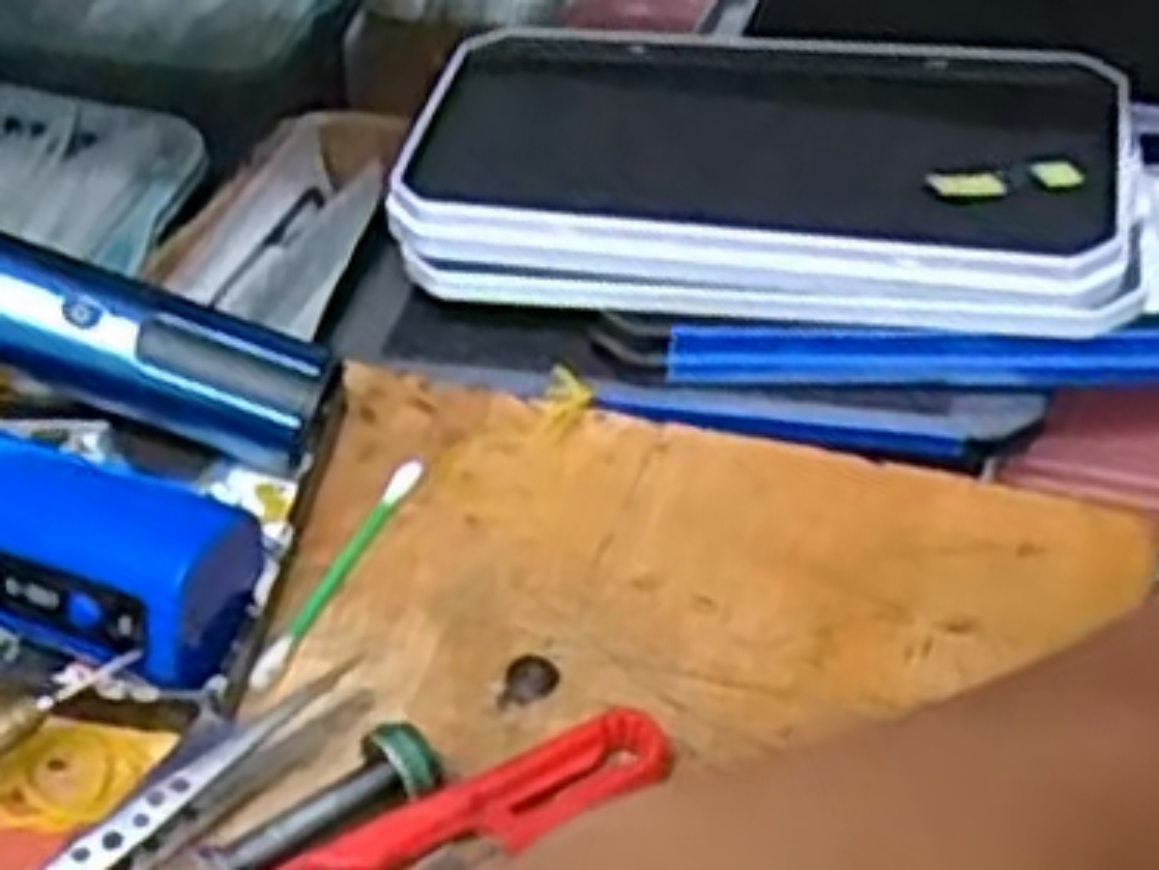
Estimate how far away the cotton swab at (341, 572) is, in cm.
40.5
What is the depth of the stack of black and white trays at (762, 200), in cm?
47.3
